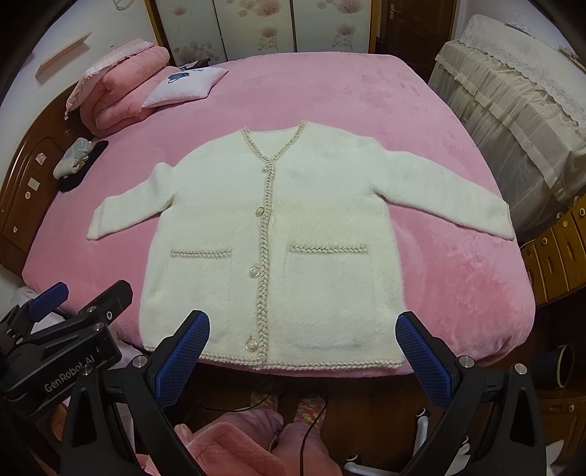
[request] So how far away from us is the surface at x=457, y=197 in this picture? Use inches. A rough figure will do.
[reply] 21
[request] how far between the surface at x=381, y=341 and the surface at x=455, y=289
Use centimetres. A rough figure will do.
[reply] 22
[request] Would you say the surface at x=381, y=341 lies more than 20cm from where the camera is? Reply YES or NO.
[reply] YES.
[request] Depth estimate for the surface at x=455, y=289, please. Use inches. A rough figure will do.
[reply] 16
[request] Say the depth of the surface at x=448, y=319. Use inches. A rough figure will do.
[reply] 15
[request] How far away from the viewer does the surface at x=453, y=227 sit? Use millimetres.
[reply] 480
